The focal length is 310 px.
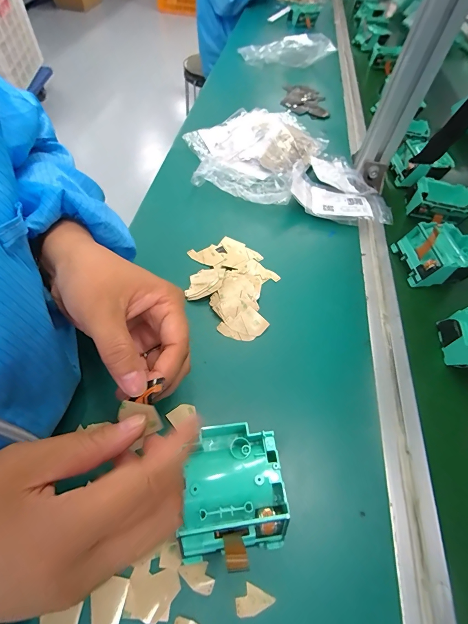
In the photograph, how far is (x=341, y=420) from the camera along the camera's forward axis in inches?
10.99

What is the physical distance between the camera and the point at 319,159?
1.597ft

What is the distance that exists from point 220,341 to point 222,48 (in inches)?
50.83

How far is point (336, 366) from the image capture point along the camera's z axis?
1.023 feet

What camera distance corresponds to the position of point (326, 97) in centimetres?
65.6

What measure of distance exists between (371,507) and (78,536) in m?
0.214

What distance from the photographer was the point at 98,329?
187 mm

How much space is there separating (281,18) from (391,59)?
1.392 feet

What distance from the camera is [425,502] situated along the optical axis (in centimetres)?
24.6

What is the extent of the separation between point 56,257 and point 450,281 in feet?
1.373

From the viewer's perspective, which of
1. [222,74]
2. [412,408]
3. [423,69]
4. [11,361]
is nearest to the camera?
[11,361]

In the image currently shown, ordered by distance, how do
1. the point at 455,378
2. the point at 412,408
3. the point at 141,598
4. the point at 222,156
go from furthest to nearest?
the point at 222,156, the point at 455,378, the point at 412,408, the point at 141,598

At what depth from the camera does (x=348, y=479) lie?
253 mm

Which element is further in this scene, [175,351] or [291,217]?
[291,217]

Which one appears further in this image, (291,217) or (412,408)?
(291,217)

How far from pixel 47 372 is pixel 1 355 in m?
0.039

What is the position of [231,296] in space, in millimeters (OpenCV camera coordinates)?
(-2, -16, 330)

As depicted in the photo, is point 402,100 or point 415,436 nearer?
point 415,436

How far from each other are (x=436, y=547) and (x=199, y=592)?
0.578 feet

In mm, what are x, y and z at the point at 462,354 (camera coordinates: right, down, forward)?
(222, 41, 300)

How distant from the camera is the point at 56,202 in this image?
0.223m

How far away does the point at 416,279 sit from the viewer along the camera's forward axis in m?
0.377

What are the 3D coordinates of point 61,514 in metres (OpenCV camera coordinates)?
(-0.069, 0.081, 0.125)
